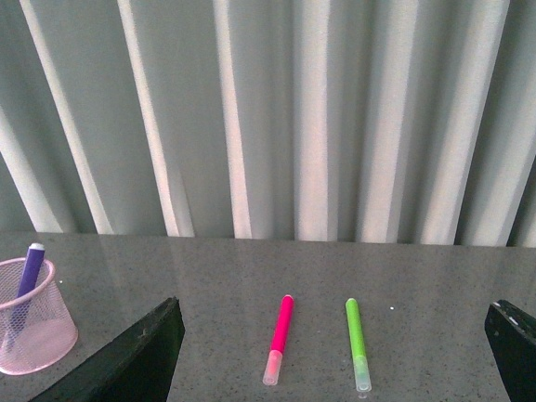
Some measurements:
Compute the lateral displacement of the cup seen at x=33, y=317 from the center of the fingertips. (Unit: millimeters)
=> Estimate: 284 mm to the left.
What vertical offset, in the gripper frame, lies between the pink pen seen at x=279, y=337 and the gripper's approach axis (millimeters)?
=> Moving 261 mm down aligns it.
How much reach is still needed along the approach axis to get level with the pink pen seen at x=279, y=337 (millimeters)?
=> The pink pen seen at x=279, y=337: 237 mm.
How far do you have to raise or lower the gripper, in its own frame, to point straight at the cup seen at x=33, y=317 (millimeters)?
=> Go 203 mm down.
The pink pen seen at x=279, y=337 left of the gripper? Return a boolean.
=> true
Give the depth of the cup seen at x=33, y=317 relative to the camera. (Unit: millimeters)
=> About 382 mm.
